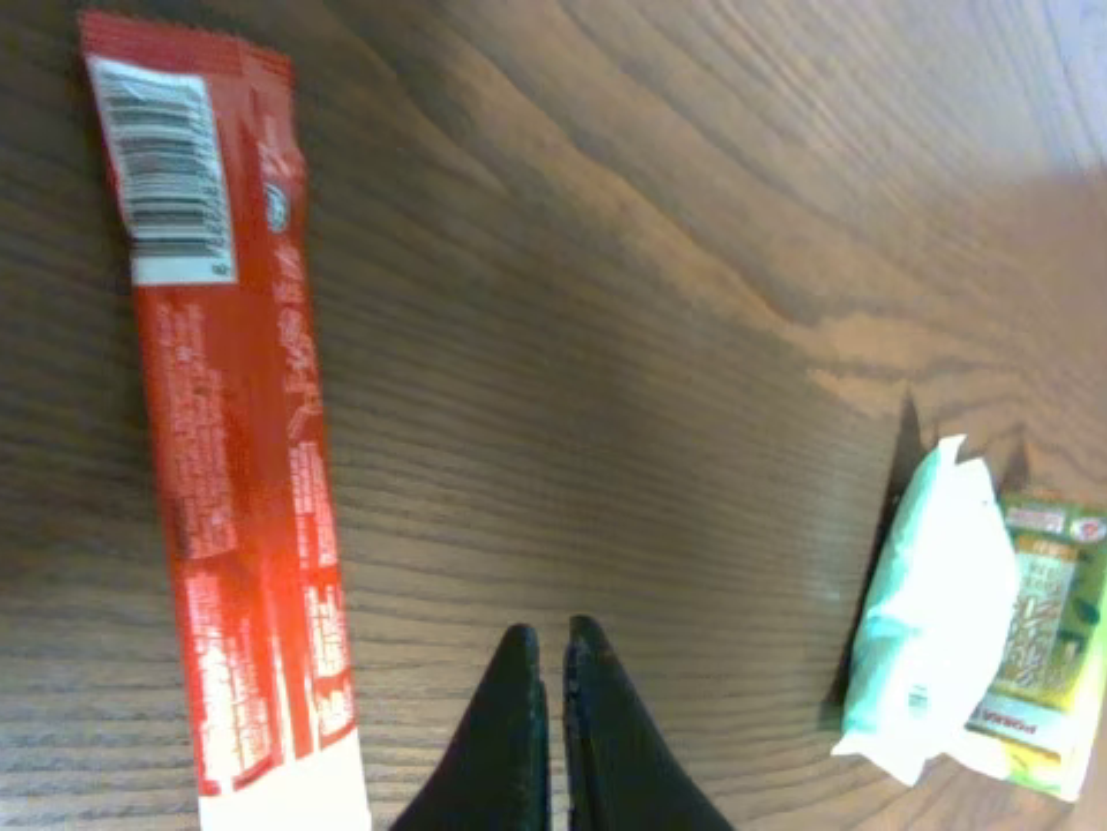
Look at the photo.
(1) Depth estimate for the barcode at x=157, y=118, please. Measure in cm.
Solution: 11.2
(2) Give your best guess for how wide the barcode at x=157, y=118 is. Measure in cm.
Solution: 1.5
(3) Length of the barcode at x=157, y=118 (longest side)? Measure in cm.
Solution: 3.2
(4) If you stretched a string from the barcode at x=157, y=118 straight to the wider red snack pouch at x=192, y=91, how long would it be? Measure in cm.
Solution: 0.7
(5) If I'm looking through this camera, how far away is the wider red snack pouch at x=192, y=91? Measure in cm.
Solution: 11.5
